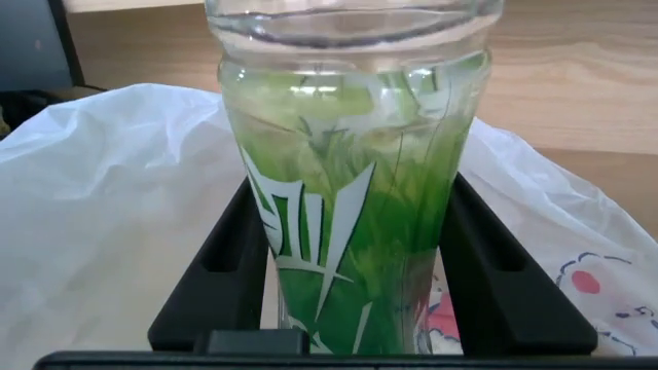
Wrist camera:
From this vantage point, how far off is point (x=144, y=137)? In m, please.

0.123 m

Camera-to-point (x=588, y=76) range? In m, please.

0.304 m

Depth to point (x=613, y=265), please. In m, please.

0.150 m

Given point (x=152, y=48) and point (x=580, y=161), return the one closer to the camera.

Point (x=580, y=161)

